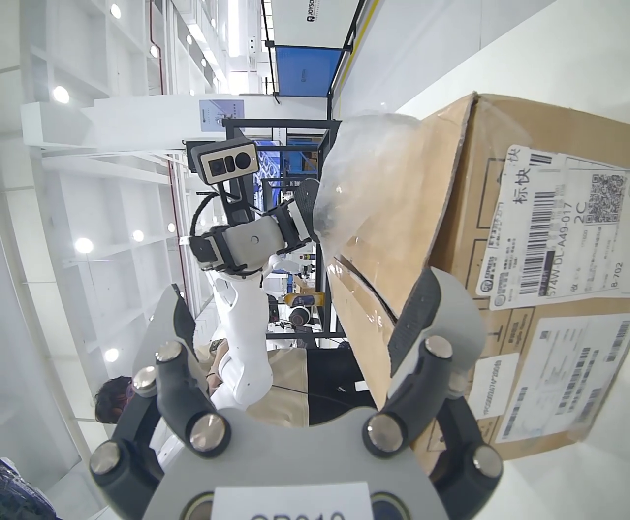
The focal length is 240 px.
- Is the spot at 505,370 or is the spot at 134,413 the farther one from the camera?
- the spot at 505,370
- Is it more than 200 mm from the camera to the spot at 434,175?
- nope
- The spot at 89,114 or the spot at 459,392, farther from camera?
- the spot at 89,114
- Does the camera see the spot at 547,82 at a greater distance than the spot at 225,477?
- yep
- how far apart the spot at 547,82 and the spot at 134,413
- 373 mm
